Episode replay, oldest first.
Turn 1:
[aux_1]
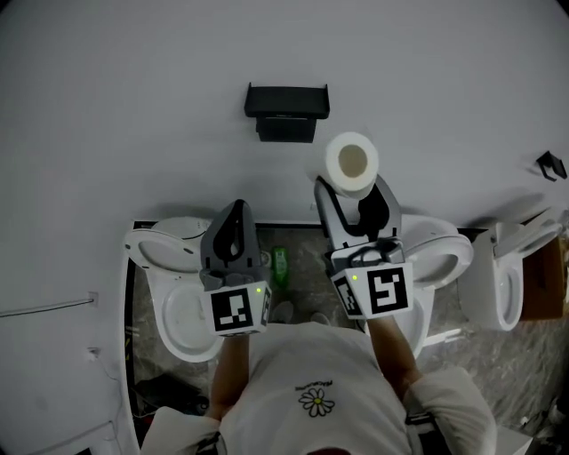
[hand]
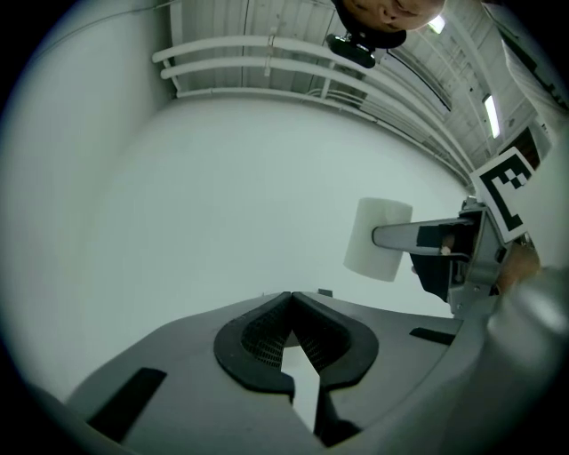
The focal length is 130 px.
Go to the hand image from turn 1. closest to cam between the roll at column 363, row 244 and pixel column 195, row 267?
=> The roll at column 363, row 244.
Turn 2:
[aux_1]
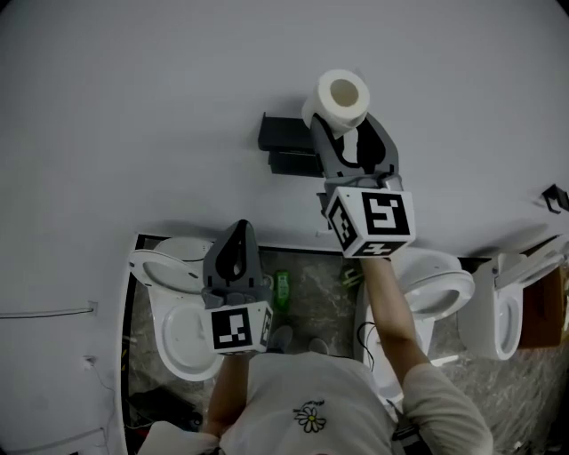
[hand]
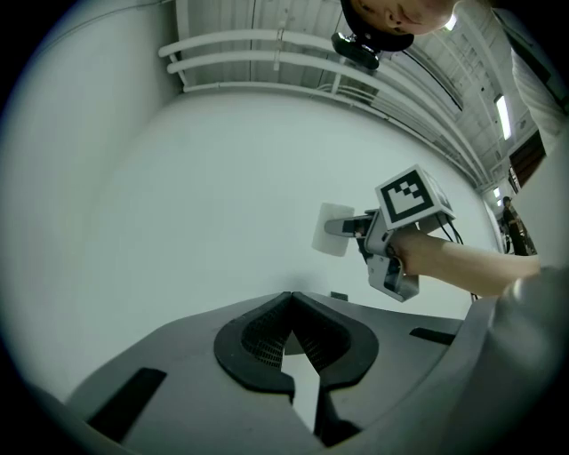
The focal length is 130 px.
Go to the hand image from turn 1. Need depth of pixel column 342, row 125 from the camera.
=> Around 0.89 metres.
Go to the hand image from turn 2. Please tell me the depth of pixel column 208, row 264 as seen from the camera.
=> Around 0.35 metres.
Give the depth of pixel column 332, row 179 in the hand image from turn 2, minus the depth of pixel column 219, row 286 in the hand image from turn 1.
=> 0.19 metres.
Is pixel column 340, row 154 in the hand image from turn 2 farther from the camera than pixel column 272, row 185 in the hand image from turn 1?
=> Yes.
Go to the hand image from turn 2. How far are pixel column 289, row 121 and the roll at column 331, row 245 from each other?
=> Around 0.78 metres.
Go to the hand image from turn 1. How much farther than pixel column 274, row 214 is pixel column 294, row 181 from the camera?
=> Around 0.08 metres.
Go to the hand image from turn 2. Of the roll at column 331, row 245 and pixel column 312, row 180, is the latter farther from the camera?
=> Yes.
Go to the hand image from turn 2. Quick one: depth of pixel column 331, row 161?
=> Around 0.58 metres.
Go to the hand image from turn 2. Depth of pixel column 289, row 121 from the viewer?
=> Around 0.67 metres.
